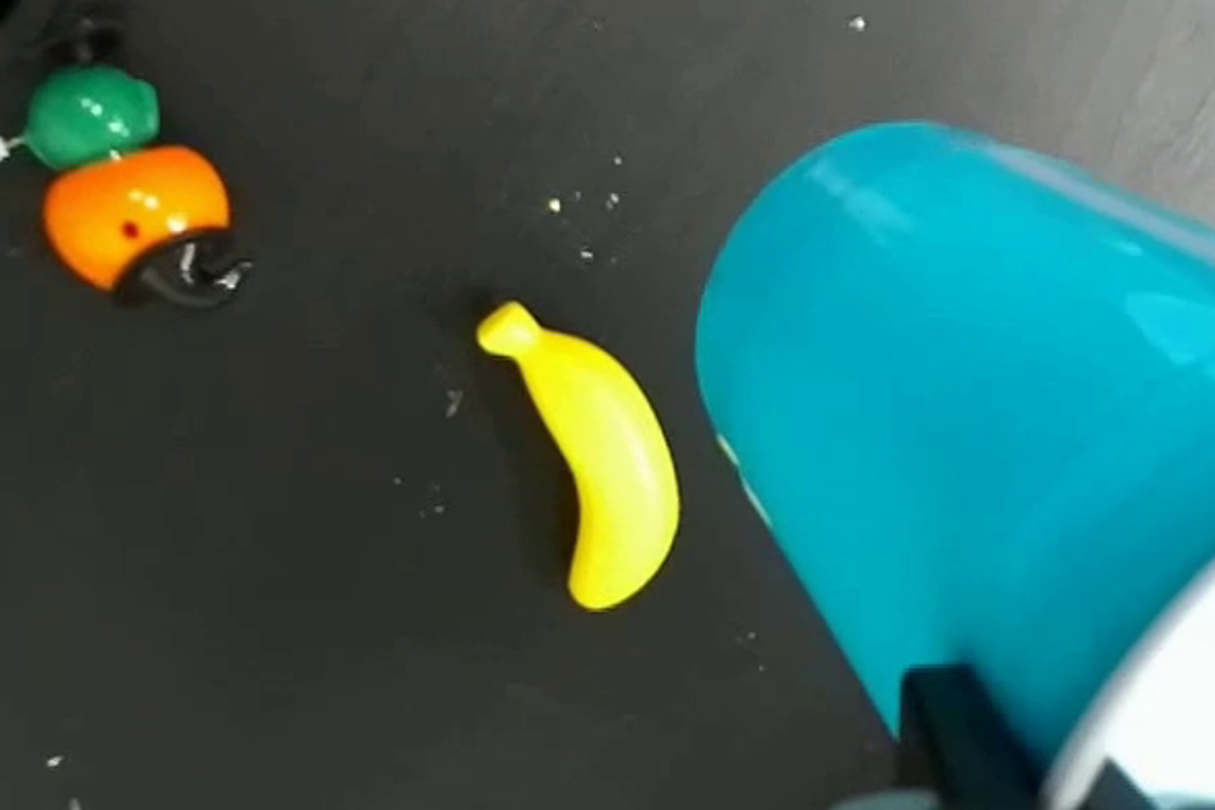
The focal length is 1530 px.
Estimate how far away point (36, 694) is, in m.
0.446
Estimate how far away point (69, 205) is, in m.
0.352
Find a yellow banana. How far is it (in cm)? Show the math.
Pixel: (596, 407)
Opposite edges: (550, 332), (644, 586)
Apparent size = sqrt((644 - 550)**2 + (586 - 332)**2) = 271 px
Physical size ~ 8.3 cm
Distance = focal length * physical size / apparent size = 1530 * 8.3 / 271 = 46.9 cm
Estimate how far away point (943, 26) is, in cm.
42.8
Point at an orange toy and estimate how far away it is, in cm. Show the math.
Pixel: (142, 205)
Opposite edges: (55, 248), (229, 218)
Apparent size = sqrt((229 - 55)**2 + (248 - 218)**2) = 177 px
Physical size ~ 4.0 cm
Distance = focal length * physical size / apparent size = 1530 * 4.0 / 177 = 34.6 cm
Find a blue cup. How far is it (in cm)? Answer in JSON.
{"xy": [1030, 382], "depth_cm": 16.7}
